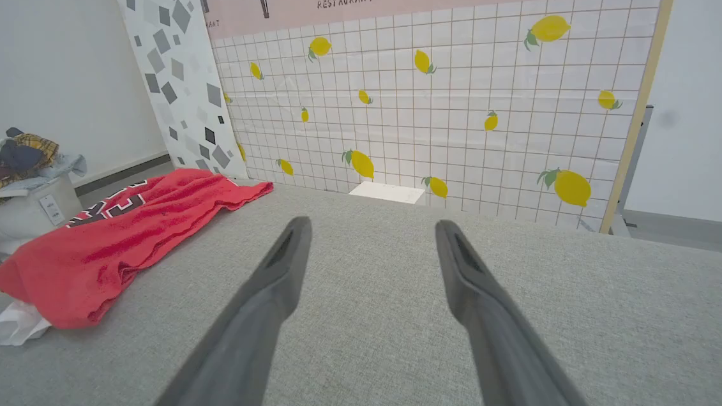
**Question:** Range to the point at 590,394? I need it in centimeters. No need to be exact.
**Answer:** about 18 centimeters

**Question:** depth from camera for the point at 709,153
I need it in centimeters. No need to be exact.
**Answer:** about 72 centimeters

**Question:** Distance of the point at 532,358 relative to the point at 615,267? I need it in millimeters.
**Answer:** about 283 millimeters

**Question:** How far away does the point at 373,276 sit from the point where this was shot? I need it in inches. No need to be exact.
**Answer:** about 11 inches

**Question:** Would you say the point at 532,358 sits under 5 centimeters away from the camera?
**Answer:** no

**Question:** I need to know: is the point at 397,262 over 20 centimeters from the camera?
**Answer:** yes

